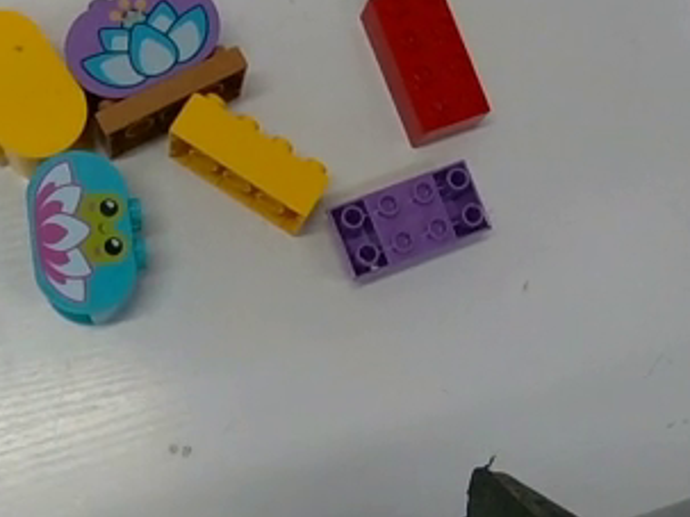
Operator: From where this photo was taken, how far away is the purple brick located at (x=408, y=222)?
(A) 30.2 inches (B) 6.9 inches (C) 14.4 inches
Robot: C
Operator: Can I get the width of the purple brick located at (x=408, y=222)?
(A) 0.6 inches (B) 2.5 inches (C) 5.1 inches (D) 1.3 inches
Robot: D
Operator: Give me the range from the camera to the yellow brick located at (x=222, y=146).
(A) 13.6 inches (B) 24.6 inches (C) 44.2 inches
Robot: A
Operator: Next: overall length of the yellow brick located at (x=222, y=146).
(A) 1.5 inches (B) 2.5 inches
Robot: B
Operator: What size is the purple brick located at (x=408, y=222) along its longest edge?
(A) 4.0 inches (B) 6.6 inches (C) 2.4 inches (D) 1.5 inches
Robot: C
